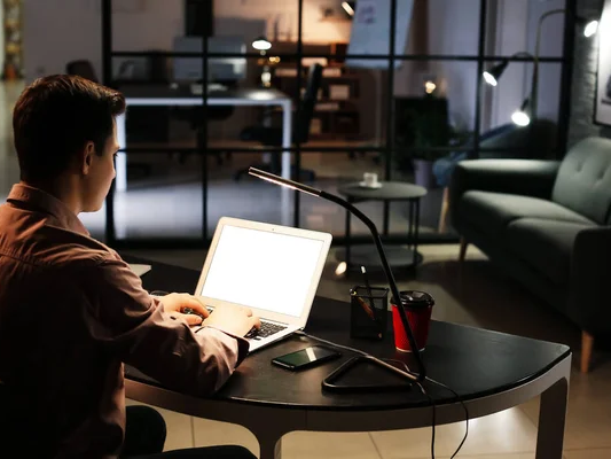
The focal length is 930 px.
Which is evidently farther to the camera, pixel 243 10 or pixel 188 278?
pixel 243 10

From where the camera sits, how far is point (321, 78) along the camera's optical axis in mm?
6040

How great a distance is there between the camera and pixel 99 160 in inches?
63.7

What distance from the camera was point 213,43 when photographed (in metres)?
5.86

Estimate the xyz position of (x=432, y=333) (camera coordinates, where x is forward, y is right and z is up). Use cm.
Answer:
(209, 29, -23)

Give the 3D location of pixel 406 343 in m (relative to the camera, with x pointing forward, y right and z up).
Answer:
(1.95, 0.21, -0.24)

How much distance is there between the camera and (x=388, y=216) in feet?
20.1

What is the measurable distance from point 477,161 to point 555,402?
387 cm

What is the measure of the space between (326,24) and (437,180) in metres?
1.30

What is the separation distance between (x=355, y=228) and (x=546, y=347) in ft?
14.6

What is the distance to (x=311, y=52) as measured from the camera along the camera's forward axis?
233 inches

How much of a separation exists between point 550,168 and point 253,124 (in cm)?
191

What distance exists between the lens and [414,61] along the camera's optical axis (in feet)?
19.8

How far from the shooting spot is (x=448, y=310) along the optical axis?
15.6ft

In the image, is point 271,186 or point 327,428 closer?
point 327,428

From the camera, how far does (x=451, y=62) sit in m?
6.06

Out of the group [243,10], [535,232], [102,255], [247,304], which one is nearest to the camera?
[102,255]

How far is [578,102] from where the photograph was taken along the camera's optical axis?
6075 millimetres

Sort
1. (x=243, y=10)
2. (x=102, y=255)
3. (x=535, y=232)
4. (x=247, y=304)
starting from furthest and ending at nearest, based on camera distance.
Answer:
(x=243, y=10) > (x=535, y=232) > (x=247, y=304) > (x=102, y=255)

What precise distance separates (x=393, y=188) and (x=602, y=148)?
1.21m

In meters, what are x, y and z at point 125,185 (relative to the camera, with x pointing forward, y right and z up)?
(7.01, -1.36, 0.33)

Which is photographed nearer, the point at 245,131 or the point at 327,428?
the point at 327,428

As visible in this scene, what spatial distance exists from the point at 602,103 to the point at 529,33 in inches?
33.0
